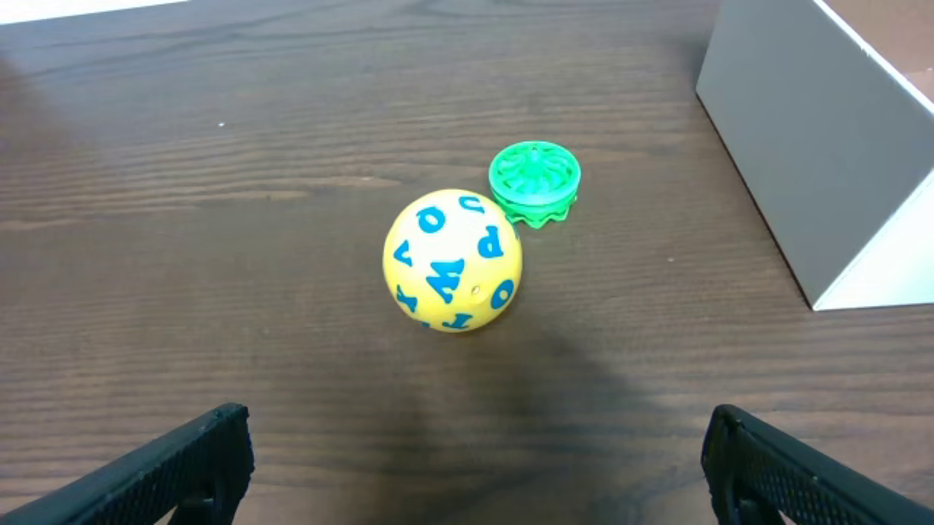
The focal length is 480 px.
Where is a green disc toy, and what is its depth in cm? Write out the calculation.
Location: (533, 168)
Endpoints: (491, 185), (578, 185)
Apparent span = 578 - 491 = 87 px
True span ≈ 4.8 cm
Depth = focal length · true span / apparent span = 480 · 4.8 / 87 = 26.5 cm
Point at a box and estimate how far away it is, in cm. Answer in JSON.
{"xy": [815, 85], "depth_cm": 21.1}
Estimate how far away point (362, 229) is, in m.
0.286
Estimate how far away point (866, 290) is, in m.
0.209
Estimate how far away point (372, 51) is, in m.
0.417
